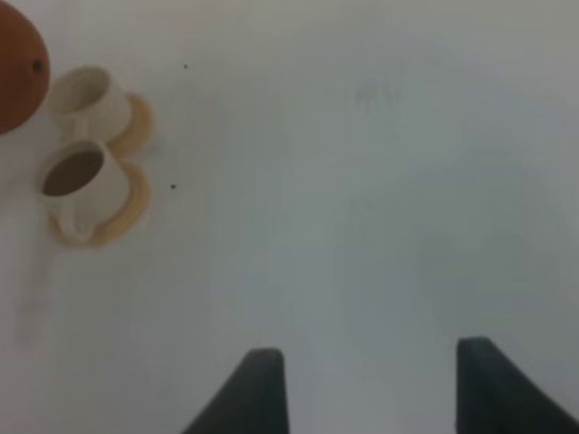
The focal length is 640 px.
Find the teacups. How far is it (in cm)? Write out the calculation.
Pixel: (80, 180)
Endpoints: (55, 152), (108, 220)
Span in pixels = √((108 - 55)² + (220 - 152)²) = 86 px
Actual span ≈ 6.4 cm
Distance from the camera = focal length · actual span / span in pixels = 640 · 6.4 / 86 = 47.6 cm
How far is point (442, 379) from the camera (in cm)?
37.7
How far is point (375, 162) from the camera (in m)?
0.481
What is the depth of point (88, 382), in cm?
41.4
